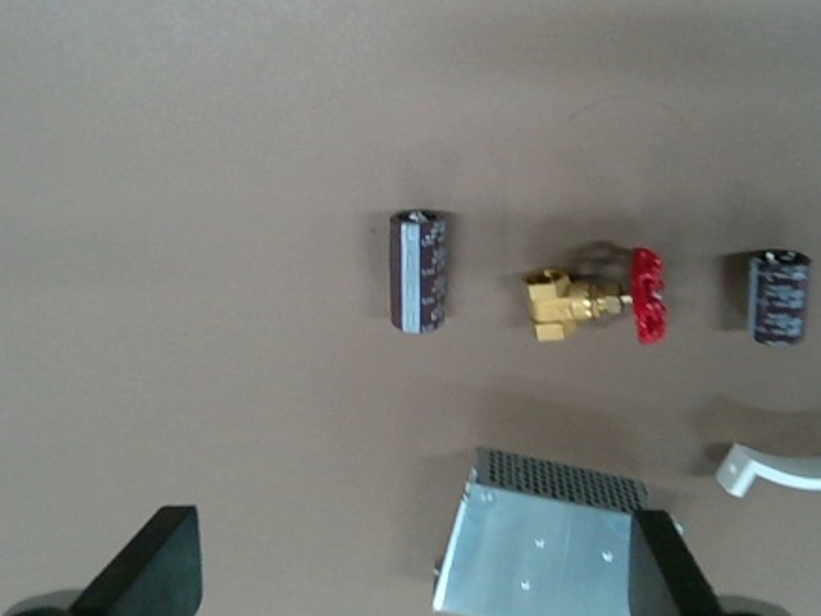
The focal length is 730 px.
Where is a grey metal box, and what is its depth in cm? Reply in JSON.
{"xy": [539, 539], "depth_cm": 43.1}
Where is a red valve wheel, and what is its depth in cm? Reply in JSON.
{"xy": [644, 266], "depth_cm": 37.6}
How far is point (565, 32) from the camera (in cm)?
37.0
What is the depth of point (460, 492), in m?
0.47
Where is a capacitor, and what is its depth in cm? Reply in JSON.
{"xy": [778, 274], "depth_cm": 38.4}
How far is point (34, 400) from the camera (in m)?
0.45
